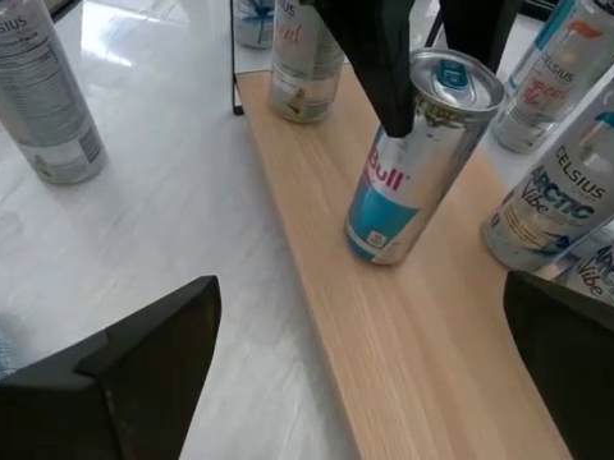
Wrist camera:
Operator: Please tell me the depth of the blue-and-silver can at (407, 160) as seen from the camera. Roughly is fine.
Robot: Maybe 21 cm.
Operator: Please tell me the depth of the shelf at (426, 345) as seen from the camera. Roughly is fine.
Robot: Maybe 27 cm.
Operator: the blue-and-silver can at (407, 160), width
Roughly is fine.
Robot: I'd estimate 5 cm.
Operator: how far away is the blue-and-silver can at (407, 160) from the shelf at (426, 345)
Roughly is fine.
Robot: Around 13 cm, point to point.
